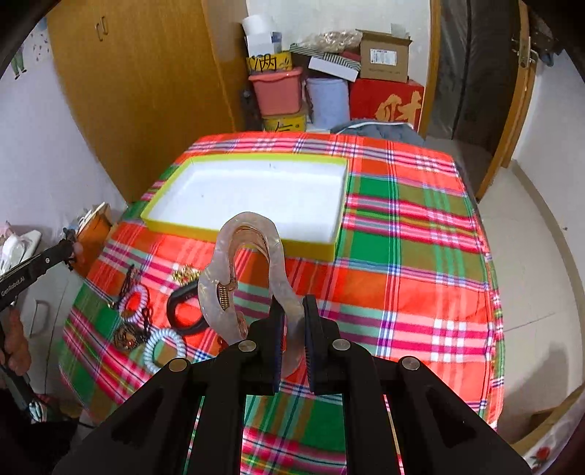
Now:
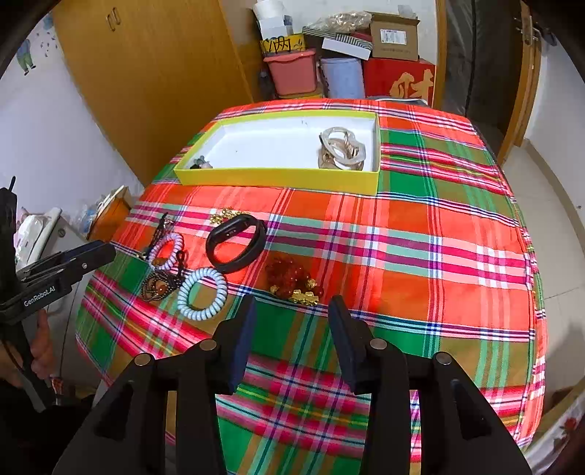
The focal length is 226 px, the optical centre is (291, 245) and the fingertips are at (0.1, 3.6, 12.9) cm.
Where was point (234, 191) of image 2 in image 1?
[195, 246]
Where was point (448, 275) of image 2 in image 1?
[397, 352]
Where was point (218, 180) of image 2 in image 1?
[181, 232]
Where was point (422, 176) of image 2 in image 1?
[389, 236]
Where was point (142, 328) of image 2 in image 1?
[116, 374]
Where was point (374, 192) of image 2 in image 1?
[332, 258]
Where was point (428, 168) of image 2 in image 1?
[397, 226]
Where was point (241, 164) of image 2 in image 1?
[203, 218]
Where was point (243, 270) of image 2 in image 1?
[200, 335]
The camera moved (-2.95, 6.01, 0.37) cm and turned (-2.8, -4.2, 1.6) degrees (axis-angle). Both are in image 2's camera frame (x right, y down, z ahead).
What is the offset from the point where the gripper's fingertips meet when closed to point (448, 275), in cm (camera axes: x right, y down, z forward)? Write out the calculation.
In image 1: (397, 352)
Lens distortion: too large to triangulate
Depth ≈ 16.7 cm
Right of the camera ≈ 14.2 cm
Down from the camera ≈ 2.7 cm
From the fingertips = (right, down, depth) − fingertips = (14.2, 2.7, 16.7) − (0.1, 3.6, 12.9) = (14.1, -0.9, 3.8) cm
Would the fingertips close on that exact spot? no
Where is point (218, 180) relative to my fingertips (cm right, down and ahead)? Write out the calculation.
In image 1: (181, 232)
Lens distortion: too large to triangulate
Depth ≈ 28.1 cm
Right of the camera ≈ -9.7 cm
Down from the camera ≈ -8.7 cm
From the fingertips = (right, down, depth) − fingertips = (-9.7, -8.7, 28.1) − (0.1, 3.6, 12.9) = (-9.8, -12.3, 15.2) cm
Would the fingertips close on that exact spot? no
